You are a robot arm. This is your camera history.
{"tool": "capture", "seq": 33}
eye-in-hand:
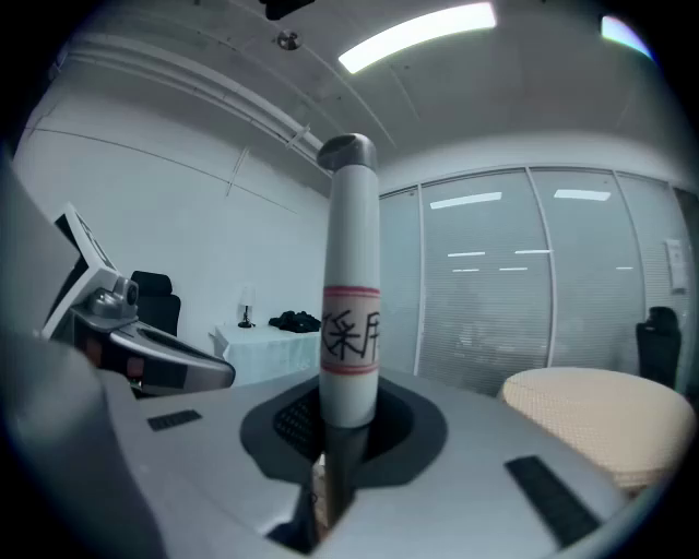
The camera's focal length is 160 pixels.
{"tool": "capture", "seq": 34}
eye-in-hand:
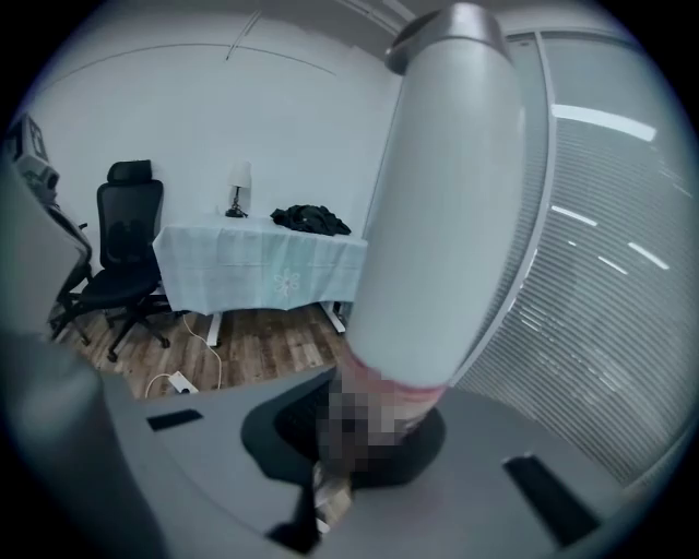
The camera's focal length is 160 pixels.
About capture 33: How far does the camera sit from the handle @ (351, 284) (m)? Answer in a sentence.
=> The handle @ (351, 284) sits 0.07 m from the camera.
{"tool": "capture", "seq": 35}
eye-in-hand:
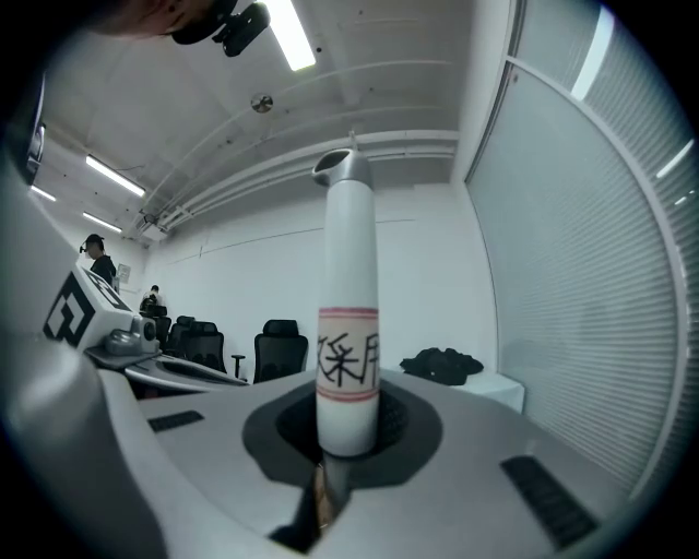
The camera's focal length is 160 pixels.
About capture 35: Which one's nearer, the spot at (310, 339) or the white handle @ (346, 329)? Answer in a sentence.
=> The spot at (310, 339) and the white handle @ (346, 329) differ in depth, and the closer of them is the white handle @ (346, 329).
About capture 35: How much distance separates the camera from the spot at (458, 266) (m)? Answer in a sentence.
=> Looking through the camera, the spot at (458, 266) is about 1.29 m away.
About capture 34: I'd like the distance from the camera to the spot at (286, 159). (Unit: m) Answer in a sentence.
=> From where the picture was taken, the spot at (286, 159) is about 1.01 m away.
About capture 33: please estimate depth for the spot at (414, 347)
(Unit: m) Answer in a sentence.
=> From the lens, the spot at (414, 347) is about 1.38 m away.
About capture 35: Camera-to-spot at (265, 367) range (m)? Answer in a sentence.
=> The camera is separated from the spot at (265, 367) by 1.29 m.
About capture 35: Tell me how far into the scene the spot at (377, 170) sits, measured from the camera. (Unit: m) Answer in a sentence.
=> In camera coordinates, the spot at (377, 170) has a depth of 1.76 m.
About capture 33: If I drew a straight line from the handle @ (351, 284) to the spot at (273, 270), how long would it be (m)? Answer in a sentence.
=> The segment joining the handle @ (351, 284) and the spot at (273, 270) has a length of 1.82 m.
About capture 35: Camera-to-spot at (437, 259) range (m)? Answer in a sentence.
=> Measured from the camera, the spot at (437, 259) is 1.36 m away.
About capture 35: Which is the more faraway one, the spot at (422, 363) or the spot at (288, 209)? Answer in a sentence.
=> Between the spot at (422, 363) and the spot at (288, 209), the one lying at greater depth is the spot at (288, 209).
